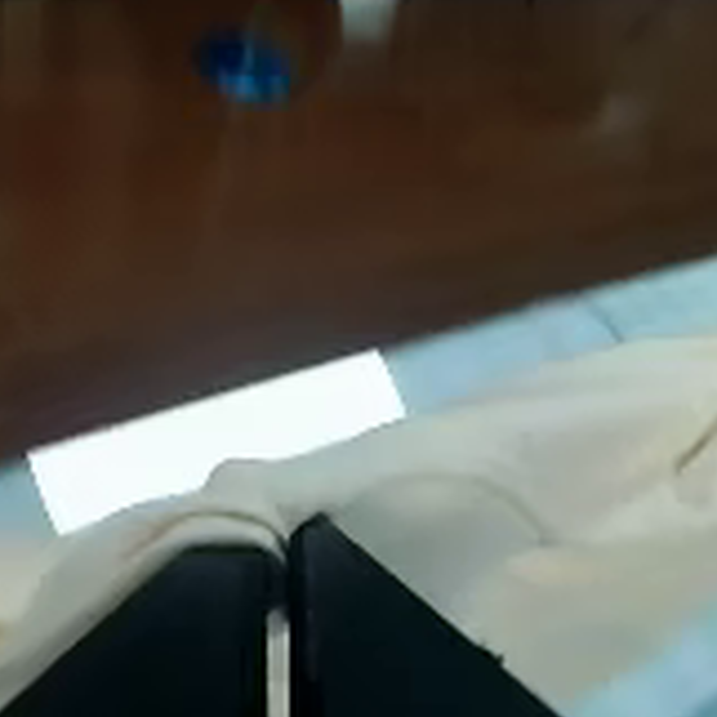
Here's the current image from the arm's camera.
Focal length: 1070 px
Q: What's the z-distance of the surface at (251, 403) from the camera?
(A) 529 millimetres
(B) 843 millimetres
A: (B) 843 millimetres
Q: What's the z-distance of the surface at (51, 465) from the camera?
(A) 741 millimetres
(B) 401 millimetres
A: (A) 741 millimetres
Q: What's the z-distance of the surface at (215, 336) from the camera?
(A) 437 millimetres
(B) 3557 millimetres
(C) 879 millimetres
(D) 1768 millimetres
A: (C) 879 millimetres
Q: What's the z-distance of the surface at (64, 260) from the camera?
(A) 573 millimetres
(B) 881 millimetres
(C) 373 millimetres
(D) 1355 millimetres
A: (B) 881 millimetres
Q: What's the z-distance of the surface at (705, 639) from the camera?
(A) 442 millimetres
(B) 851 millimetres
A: (B) 851 millimetres
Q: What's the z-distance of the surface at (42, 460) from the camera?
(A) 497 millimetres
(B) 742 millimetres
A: (B) 742 millimetres
